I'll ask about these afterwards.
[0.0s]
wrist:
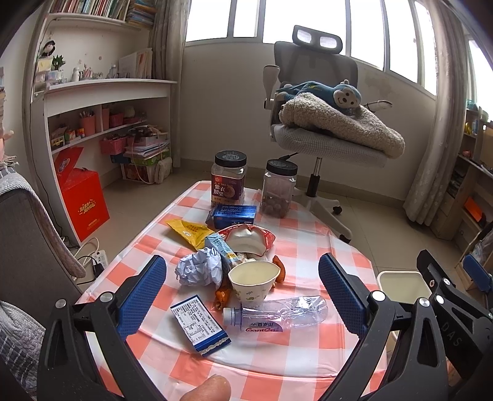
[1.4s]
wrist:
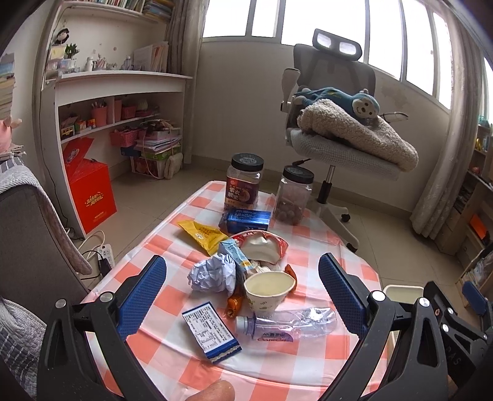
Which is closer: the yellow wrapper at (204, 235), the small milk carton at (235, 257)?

That would be the small milk carton.

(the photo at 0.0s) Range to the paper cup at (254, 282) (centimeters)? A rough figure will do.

About 30 cm.

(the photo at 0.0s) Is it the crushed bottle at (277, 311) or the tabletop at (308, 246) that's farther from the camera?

Looks like the tabletop.

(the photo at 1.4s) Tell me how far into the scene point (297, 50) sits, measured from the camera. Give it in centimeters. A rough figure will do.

The depth is 74 cm.

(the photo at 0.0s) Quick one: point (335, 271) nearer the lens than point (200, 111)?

yes

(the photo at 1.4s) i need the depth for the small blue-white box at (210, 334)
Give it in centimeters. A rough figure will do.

25 cm from the camera.

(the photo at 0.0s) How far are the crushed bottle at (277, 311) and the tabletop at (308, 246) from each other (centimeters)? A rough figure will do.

The distance is about 22 cm.

